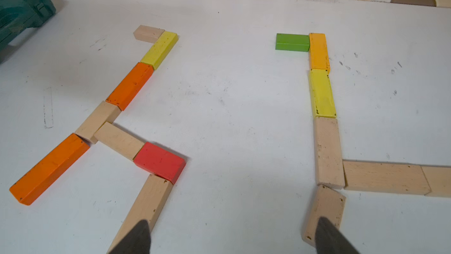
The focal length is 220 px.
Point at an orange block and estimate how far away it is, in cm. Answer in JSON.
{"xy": [27, 189], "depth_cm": 27.2}
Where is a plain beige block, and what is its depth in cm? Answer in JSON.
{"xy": [395, 178], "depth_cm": 25.7}
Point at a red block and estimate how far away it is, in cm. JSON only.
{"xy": [155, 159], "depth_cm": 28.4}
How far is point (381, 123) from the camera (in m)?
0.316
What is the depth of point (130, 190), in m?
0.275
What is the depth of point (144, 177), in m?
0.285
